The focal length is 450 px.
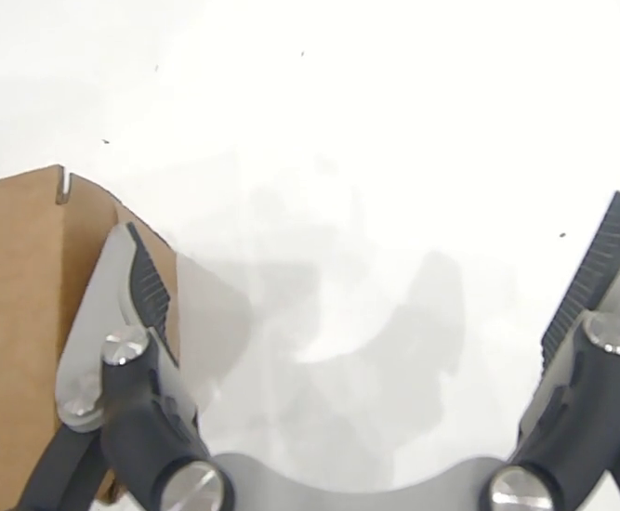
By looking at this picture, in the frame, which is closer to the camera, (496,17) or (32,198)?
(32,198)

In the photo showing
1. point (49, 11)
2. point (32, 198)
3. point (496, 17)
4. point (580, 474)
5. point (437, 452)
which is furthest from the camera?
point (496, 17)

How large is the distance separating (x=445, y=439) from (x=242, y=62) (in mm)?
213

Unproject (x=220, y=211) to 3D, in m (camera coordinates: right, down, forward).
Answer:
(-0.040, -0.022, 0.217)

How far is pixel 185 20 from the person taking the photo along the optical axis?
0.238 m

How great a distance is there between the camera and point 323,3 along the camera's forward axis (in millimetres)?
248

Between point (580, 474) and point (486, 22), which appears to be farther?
point (486, 22)

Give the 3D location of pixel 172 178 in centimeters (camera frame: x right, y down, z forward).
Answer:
(-6.5, -3.8, 21.9)

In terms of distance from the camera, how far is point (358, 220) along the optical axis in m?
0.221

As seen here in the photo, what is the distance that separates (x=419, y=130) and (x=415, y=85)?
2.9 centimetres

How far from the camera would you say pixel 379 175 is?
8.94 inches

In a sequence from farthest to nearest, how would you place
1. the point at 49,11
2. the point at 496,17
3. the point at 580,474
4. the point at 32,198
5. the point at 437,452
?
the point at 496,17
the point at 49,11
the point at 437,452
the point at 32,198
the point at 580,474

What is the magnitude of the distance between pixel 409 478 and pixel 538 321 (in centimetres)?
9.6

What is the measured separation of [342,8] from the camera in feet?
0.814

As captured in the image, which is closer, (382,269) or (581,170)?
(382,269)

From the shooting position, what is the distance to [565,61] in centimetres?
25.3

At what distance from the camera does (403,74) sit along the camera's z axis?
24.2cm

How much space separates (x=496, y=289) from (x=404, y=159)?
0.266 feet

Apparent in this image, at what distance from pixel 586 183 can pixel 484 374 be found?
12.4 cm

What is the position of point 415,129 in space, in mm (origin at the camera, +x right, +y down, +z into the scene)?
(60, -69, 234)

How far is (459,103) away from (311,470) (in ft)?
0.659

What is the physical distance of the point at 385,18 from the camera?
0.249 meters

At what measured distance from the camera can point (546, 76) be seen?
0.817 feet
